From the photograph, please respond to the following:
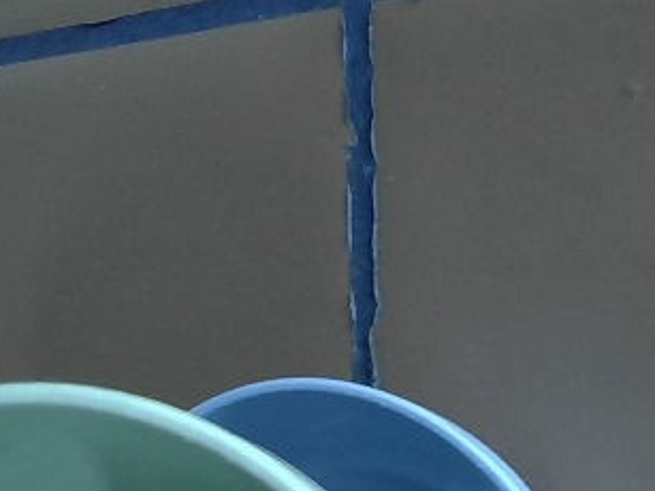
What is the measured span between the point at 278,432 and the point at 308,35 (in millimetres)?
124

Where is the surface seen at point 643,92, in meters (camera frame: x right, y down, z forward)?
(0.084, -0.040, 0.258)

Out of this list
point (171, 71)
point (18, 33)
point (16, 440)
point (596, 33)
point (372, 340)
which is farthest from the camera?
point (18, 33)

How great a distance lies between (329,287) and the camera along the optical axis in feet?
0.971

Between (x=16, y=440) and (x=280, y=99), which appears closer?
(x=16, y=440)

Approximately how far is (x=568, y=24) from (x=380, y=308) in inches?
3.76

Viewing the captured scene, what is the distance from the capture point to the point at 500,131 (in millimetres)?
275

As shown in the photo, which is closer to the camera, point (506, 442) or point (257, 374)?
point (506, 442)

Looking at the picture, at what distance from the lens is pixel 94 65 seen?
34.2 cm

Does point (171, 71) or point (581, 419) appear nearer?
point (581, 419)

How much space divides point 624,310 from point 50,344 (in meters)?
0.193

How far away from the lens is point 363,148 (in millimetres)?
294

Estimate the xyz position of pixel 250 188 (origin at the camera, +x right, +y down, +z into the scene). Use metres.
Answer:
(-0.024, -0.018, 0.311)

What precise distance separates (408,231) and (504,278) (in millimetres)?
32

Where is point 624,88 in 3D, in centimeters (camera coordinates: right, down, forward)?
(7.9, -4.2, 26.0)

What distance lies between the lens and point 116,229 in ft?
1.093

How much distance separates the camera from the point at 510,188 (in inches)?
10.73

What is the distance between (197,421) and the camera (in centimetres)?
18.8

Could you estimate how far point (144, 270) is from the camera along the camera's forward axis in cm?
32.7

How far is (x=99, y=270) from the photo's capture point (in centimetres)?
33.5

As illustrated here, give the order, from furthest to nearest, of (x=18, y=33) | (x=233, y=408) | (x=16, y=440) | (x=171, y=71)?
(x=18, y=33)
(x=171, y=71)
(x=233, y=408)
(x=16, y=440)

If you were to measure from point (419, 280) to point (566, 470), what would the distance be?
0.221 ft

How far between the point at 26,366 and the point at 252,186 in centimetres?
10.6
